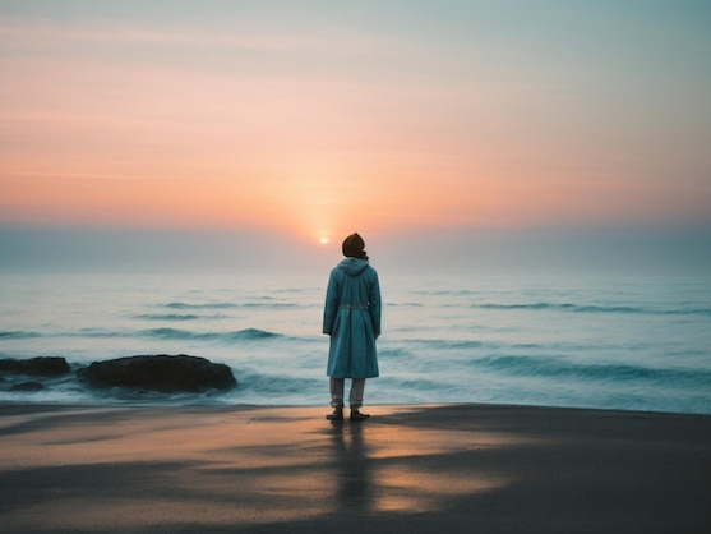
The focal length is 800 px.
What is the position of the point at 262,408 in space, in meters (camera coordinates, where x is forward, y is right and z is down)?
(11.58, -1.35, 2.05)

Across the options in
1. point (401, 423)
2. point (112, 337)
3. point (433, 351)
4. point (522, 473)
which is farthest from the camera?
point (112, 337)

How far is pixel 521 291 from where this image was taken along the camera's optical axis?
6481cm

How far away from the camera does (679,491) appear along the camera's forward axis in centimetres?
564

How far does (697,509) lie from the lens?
16.8ft

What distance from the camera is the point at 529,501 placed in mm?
5315

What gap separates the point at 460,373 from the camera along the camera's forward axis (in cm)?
2339

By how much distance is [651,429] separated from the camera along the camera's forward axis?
28.9 ft

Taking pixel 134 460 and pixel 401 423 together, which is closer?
pixel 134 460

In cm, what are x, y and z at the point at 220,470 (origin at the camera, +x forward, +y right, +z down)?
(638, -108, 163)

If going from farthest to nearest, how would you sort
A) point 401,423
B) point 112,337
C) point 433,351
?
point 112,337, point 433,351, point 401,423

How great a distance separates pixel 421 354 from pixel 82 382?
13.6 meters

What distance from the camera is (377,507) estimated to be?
508 centimetres

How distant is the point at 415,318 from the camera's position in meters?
43.5

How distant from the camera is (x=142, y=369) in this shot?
53.7 ft

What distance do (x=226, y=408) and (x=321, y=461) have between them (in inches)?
200

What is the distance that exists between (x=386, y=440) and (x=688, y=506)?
3400 mm

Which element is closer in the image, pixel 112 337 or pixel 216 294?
pixel 112 337

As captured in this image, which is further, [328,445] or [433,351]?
[433,351]

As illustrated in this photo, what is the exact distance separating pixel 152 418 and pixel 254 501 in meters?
5.41

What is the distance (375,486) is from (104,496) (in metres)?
1.88

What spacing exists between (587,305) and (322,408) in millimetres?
39473

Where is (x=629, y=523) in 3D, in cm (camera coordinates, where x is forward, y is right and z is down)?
(477, 163, 152)
